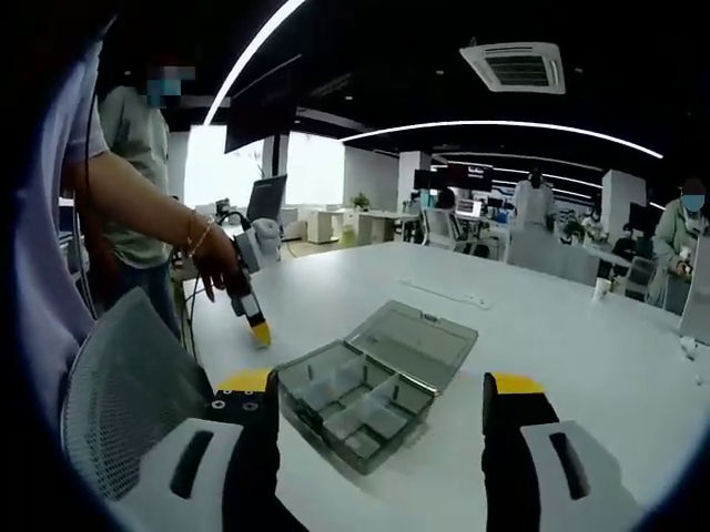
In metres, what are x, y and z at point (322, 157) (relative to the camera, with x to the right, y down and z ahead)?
(-1.157, -2.578, 4.855)

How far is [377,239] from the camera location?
444.5 cm

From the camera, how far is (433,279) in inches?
29.88

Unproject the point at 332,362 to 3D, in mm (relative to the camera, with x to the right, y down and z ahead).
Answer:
(-59, 137, 321)

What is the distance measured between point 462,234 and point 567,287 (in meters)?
1.510

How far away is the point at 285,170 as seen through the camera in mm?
4355

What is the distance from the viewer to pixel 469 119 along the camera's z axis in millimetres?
3191

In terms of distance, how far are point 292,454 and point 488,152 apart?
5968mm

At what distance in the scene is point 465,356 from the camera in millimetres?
278

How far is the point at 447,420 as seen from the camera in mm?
232

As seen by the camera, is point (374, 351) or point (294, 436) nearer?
point (294, 436)

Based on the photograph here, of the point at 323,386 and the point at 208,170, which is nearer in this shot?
the point at 323,386

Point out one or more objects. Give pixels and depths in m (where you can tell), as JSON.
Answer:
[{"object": "person", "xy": [139, 144]}, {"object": "white table", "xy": [577, 365]}, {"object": "flat strip", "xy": [442, 290], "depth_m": 0.661}, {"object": "clear plastic compartment box", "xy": [357, 401]}]

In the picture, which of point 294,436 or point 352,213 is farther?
point 352,213

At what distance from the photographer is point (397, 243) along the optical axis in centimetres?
138.6

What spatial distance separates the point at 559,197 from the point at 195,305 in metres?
6.910

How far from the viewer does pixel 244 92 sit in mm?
774

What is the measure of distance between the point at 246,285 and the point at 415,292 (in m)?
0.463
